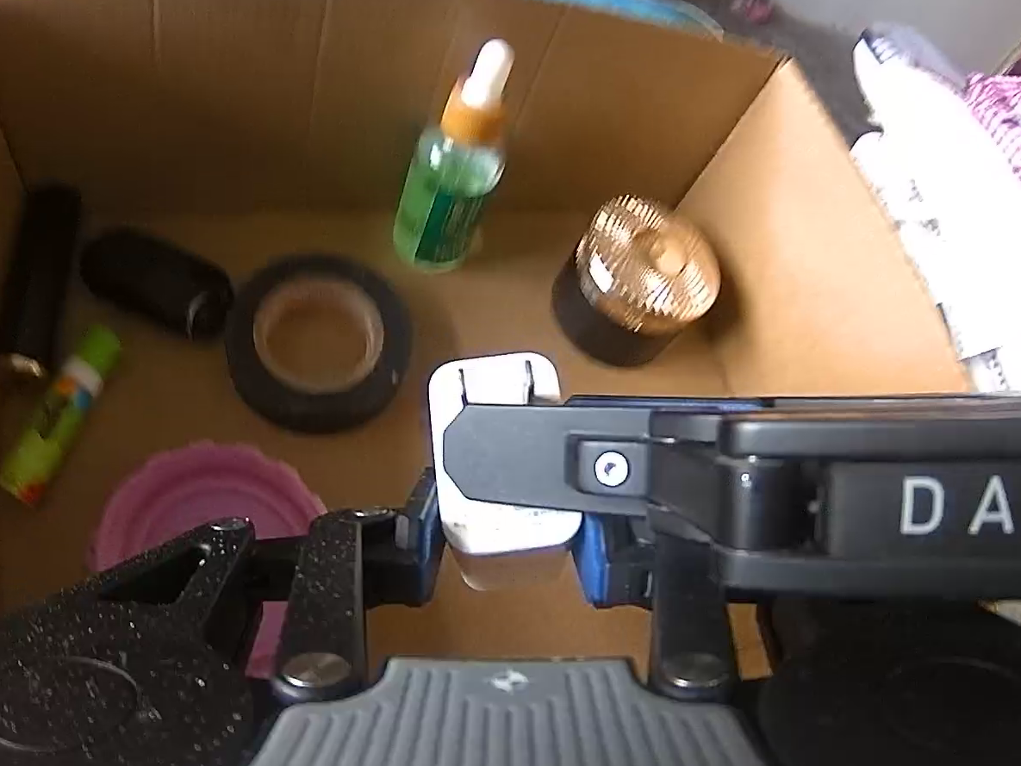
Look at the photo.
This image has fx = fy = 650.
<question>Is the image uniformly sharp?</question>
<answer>No, several of the objects in the image appear somewhat blurred.</answer>
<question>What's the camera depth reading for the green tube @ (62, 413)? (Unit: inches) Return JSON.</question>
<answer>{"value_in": 6.8}</answer>
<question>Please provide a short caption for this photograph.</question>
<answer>A gripper holds a white object above a cardboard box containing assorted small items.</answer>
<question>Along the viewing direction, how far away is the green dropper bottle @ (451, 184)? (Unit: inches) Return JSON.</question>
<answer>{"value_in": 9.0}</answer>
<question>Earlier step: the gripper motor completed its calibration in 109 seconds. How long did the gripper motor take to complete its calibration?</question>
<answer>The gripper motor completed its calibration in 109 seconds.</answer>
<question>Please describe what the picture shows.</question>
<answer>The picture shows a black gripper grasping a white object with rounded corners over a cardboard box that holds a bottle of green liquid, a roll of dark tape, a pink round item with a scalloped edge and several other small objects.</answer>
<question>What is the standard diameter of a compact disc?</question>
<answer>A standard compact disc has a diameter of 120 millimetres.</answer>
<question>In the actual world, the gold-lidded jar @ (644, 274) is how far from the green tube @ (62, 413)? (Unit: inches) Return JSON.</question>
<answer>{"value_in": 8.5}</answer>
